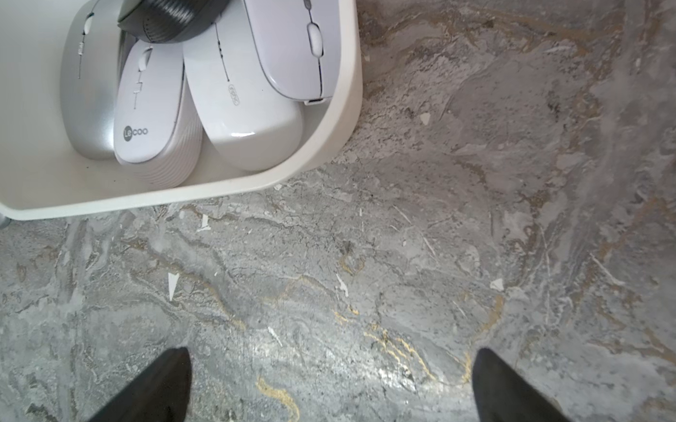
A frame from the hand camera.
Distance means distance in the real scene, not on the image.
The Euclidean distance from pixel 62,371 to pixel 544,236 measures 361mm.
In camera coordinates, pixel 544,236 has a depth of 162mm.
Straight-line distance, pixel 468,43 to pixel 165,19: 160mm.
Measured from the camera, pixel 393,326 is 188mm away.
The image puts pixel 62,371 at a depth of 274mm.
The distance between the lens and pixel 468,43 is 166mm.
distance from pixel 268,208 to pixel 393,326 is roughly 99mm
